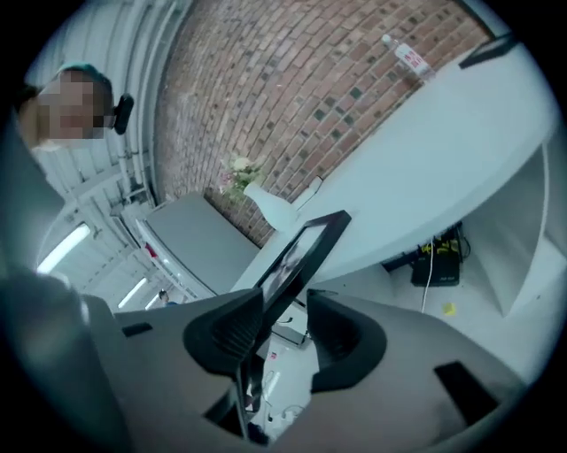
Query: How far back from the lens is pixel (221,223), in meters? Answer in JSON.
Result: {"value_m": 1.033}
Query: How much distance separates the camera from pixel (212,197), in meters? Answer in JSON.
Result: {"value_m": 1.117}
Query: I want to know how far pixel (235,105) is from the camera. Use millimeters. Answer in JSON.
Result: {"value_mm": 600}
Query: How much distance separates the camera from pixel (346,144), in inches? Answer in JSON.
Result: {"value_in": 20.7}
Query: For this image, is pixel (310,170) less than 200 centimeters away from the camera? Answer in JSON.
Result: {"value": true}
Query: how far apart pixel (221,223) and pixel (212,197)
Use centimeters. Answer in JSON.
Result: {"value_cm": 28.2}
